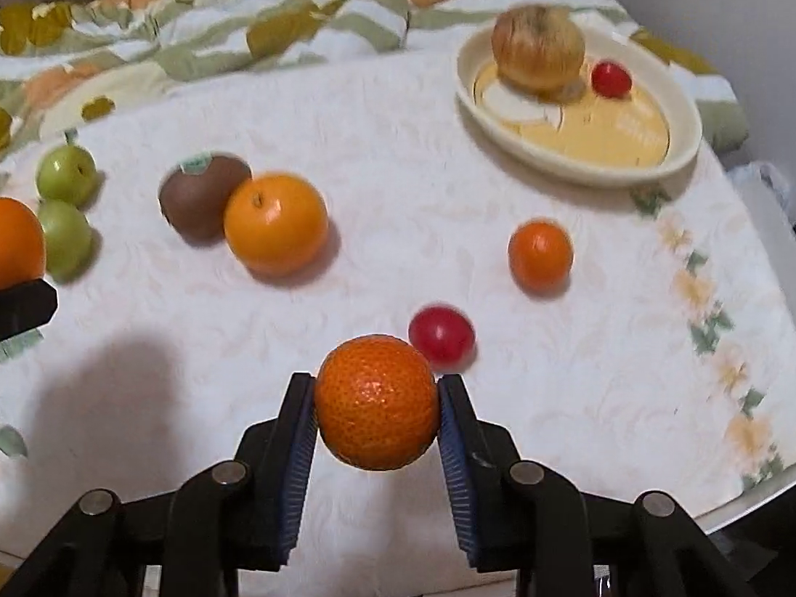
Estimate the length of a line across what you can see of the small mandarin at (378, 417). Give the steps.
Real size ≈ 3.6 cm
Opposite edges: (365, 335), (387, 471)
Apparent size = √((387 - 365)² + (471 - 335)²) = 138 px
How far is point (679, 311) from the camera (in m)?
0.222
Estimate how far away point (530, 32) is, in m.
0.272
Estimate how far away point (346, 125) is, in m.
0.321
